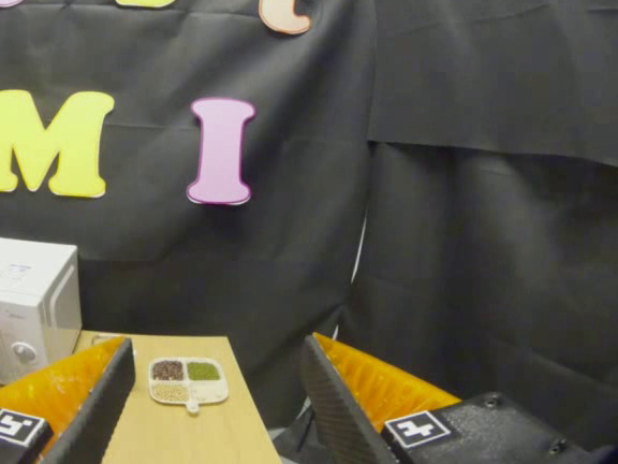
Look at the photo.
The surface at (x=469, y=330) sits 746 millimeters from the camera.
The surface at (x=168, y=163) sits 801 millimeters from the camera.
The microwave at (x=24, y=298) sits 376 millimeters from the camera.
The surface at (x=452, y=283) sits 804 millimeters from the camera.
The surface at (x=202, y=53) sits 765 millimeters from the camera.
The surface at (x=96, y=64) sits 654 millimeters from the camera.
